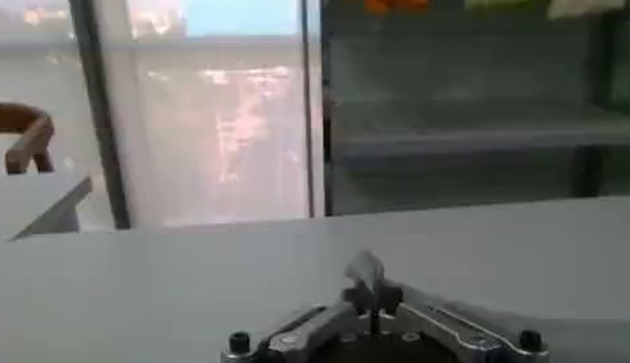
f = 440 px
### Between point x=196, y=85 and point x=392, y=17, which is nearer the lens?
A) point x=392, y=17
B) point x=196, y=85
A) point x=392, y=17

### Between point x=330, y=230 and point x=61, y=52, which is nearer the lens?
A) point x=330, y=230
B) point x=61, y=52
A) point x=330, y=230

### Between point x=142, y=73 and point x=384, y=240, which is nearer the lens?
A) point x=384, y=240
B) point x=142, y=73
A) point x=384, y=240

### Quick one: depth of point x=509, y=241?
A) 0.40 m
B) 0.89 m
A) 0.40 m

### Distance, point x=392, y=17 to point x=61, y=52?
A) 2.12 m
B) 1.07 m
B) 1.07 m

### If I drew a straight line from point x=509, y=241 to point x=142, y=73, how long would it be?
A) 4.68 m
B) 1.40 m
C) 2.09 m
D) 3.13 m
B) 1.40 m

